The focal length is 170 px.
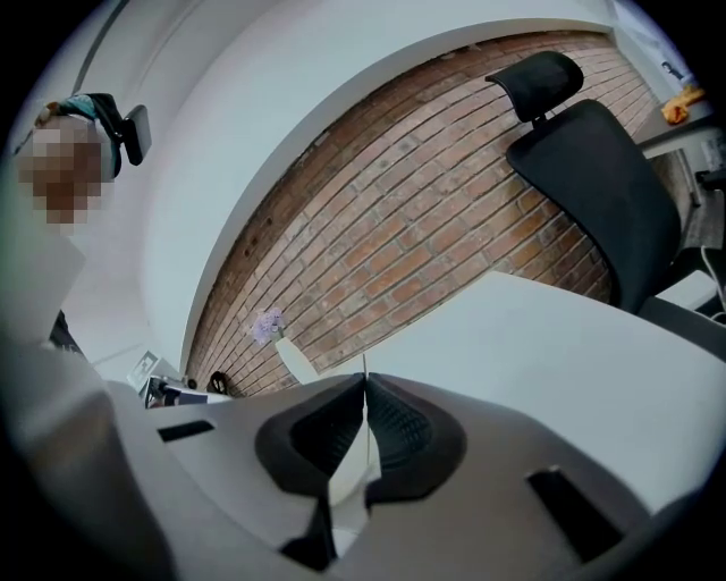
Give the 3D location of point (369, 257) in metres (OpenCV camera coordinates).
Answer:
(0.012, -0.110, 0.551)

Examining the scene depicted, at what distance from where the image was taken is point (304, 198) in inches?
22.56

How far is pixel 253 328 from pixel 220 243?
403mm

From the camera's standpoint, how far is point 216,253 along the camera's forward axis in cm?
60.8

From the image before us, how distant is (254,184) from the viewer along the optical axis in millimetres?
479

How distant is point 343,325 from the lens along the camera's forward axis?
63.1 centimetres

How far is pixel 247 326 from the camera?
80.4cm

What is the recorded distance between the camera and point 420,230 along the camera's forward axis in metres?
0.49

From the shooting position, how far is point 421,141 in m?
0.43

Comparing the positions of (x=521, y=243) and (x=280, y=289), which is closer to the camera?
(x=521, y=243)

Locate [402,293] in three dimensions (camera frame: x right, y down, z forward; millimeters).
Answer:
(118, 9, 545)

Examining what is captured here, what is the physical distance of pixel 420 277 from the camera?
0.52 meters

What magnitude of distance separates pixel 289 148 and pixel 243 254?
0.53 metres

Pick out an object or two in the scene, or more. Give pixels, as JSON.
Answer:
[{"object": "black office chair", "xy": [590, 169]}, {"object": "thin handle", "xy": [365, 364]}]

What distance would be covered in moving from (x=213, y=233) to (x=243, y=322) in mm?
488

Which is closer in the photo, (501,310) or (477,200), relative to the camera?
(501,310)

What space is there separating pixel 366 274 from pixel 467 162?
1.582 feet

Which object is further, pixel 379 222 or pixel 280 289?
pixel 280 289
